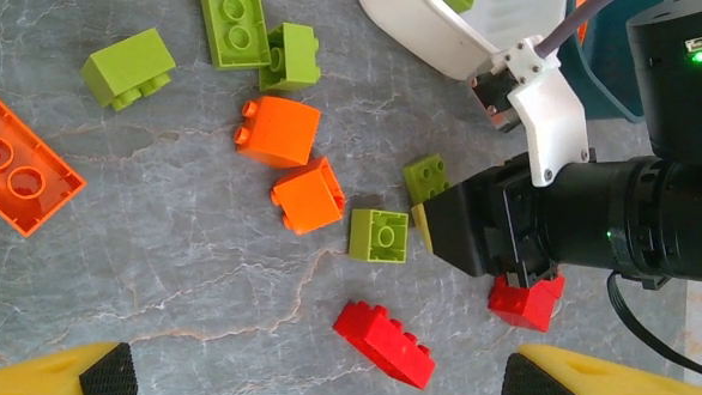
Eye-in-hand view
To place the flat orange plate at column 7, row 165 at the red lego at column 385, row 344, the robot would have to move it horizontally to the right in the image.
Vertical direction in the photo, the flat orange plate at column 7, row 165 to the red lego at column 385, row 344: down.
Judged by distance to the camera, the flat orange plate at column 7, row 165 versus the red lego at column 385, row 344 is closer.
